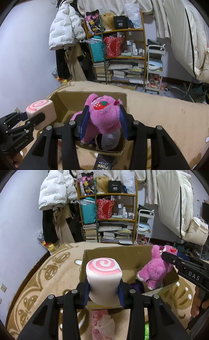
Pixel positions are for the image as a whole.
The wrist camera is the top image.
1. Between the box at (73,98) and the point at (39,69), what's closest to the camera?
the box at (73,98)
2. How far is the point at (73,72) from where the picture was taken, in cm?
111.4 cm
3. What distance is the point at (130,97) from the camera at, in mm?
344 mm
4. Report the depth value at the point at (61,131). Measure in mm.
65 mm
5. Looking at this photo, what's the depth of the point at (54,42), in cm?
62.1 cm
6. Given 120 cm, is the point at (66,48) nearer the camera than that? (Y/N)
Y
